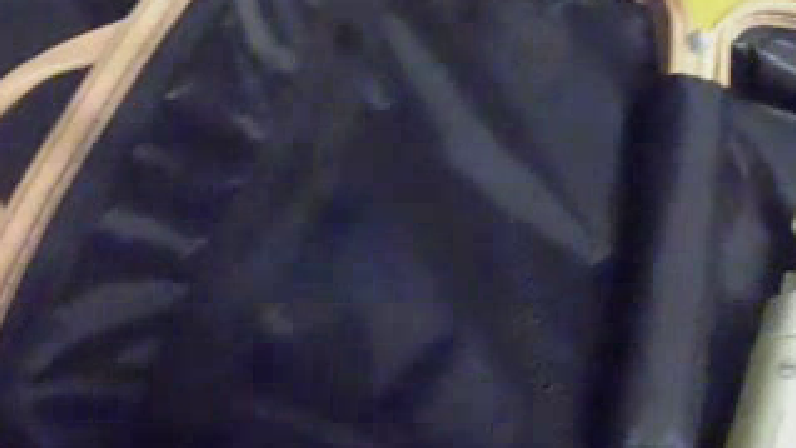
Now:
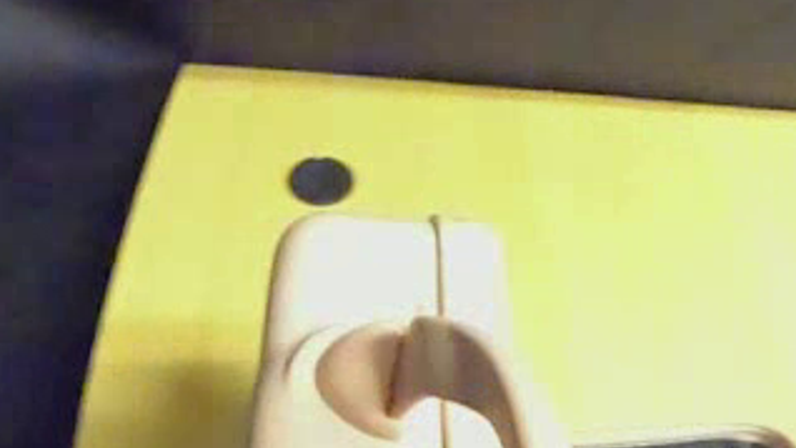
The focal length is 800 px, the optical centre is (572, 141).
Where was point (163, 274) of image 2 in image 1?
out of view
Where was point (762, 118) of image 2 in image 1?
out of view
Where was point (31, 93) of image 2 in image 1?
out of view
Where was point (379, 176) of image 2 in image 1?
out of view
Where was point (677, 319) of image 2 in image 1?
out of view
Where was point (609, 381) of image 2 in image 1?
out of view
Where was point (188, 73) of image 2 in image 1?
out of view
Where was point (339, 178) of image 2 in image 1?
out of view
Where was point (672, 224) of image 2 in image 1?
out of view
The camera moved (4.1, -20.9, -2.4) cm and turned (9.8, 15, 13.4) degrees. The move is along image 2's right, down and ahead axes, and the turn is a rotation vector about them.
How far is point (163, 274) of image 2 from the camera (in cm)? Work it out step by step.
Same point in image 1: out of view, so can't triangulate
Estimated depth: about 54.2 cm
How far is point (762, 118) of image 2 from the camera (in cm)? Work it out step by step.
Same point in image 1: out of view, so can't triangulate
Estimated depth: about 82.7 cm
